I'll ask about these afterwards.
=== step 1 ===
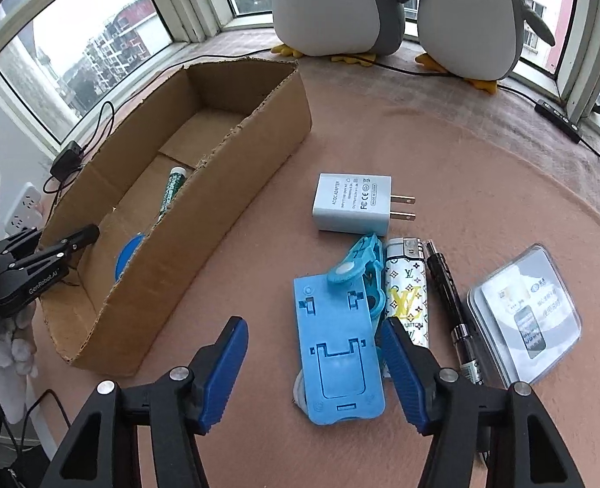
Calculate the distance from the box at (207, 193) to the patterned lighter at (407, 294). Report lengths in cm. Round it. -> 13 cm
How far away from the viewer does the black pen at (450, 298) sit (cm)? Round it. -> 13 cm
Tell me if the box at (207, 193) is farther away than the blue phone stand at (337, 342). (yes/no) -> Yes
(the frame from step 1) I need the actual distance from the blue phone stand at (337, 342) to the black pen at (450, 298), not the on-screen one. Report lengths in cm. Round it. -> 7 cm
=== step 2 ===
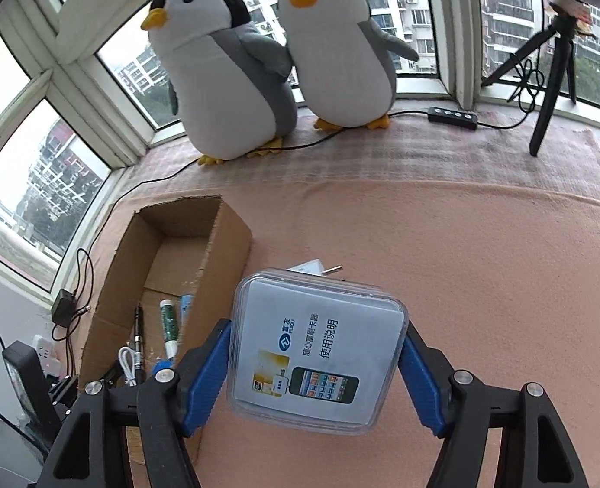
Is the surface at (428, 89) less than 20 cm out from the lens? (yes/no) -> No
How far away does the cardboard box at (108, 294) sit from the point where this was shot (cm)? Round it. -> 27 cm
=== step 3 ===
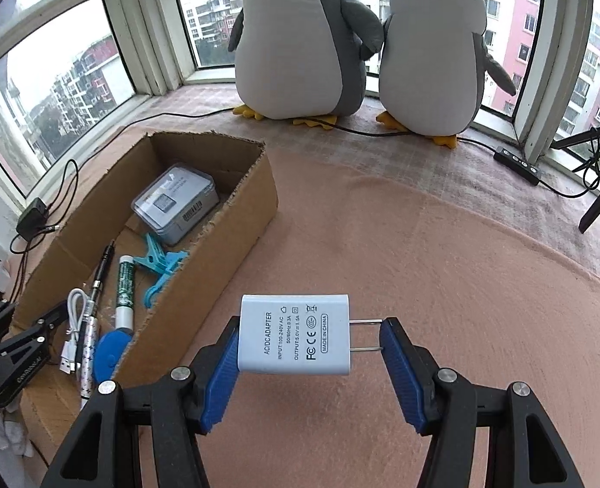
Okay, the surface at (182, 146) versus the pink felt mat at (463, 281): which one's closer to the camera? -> The pink felt mat at (463, 281)
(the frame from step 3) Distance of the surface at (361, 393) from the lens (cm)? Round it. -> 15 cm
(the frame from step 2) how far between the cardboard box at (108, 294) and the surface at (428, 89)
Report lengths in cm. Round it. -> 52 cm
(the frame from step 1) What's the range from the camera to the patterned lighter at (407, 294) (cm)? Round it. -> 13 cm
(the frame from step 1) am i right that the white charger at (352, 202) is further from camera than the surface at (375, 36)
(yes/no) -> No
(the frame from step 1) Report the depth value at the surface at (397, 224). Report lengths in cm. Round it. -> 17 cm
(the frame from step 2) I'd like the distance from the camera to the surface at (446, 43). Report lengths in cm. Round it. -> 24 cm
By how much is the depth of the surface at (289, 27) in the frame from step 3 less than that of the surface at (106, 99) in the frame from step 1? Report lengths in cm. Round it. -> 18 cm
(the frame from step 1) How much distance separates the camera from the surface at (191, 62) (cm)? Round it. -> 40 cm
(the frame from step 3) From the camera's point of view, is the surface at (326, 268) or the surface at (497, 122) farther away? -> The surface at (497, 122)
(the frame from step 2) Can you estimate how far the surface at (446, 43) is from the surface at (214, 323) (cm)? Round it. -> 43 cm
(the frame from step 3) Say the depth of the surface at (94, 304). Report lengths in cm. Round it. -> 19 cm
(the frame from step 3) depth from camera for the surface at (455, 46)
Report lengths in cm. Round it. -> 17 cm
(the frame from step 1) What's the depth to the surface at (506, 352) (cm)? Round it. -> 10 cm
